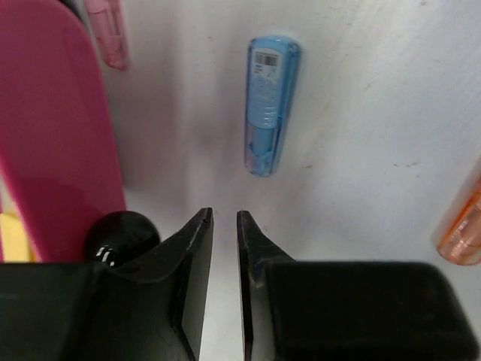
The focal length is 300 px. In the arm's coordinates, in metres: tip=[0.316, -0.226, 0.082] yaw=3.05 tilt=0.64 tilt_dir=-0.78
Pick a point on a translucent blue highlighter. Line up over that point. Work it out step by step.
Translucent blue highlighter: at (274, 56)
Going straight down, the gripper lands at: (271, 171)
Offset right in the image: about 0.002 m
Offset up in the image: about 0.072 m
Image right, in the arm's axes = (cos(yaw), sin(yaw)) = (cos(3.05), sin(3.05)) = (-0.996, 0.091)
Image up, in the arm's axes = (-sin(yaw), cos(yaw)) = (-0.091, -0.996)
Move = offset right * image right + offset up * image up = 0.002 * (-0.996, 0.091) + 0.072 * (-0.091, -0.996) = (-0.009, -0.072) m
Goal = tip + move = (0.316, -0.226) + (-0.009, -0.072) = (0.307, -0.298) m
Length of the move = sqrt((-0.009)^2 + (-0.072)^2) = 0.073 m
Lined up before the move (within 0.02 m)? 0.073 >= 0.02, so no
